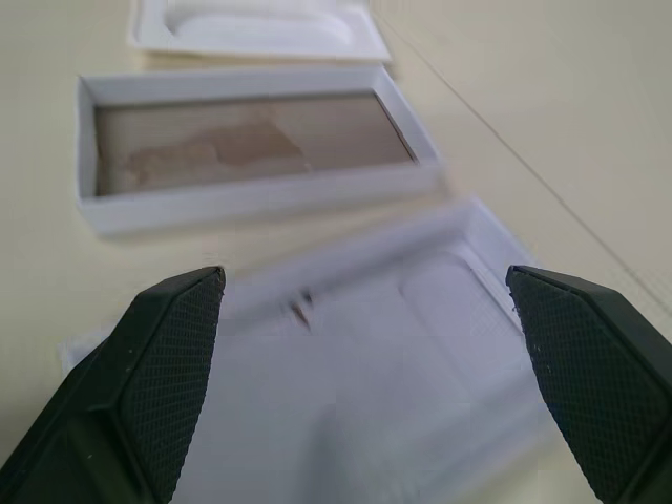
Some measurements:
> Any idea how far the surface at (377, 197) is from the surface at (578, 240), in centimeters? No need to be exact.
Straight line: 11 cm.
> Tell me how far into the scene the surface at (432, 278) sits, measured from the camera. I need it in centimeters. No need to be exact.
The depth is 20 cm.
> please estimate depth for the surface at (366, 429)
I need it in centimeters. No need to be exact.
Estimated at 15 cm.
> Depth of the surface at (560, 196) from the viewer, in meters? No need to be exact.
The depth is 0.24 m.
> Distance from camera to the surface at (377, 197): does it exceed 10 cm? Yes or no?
Yes.
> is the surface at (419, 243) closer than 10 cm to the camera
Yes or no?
No.
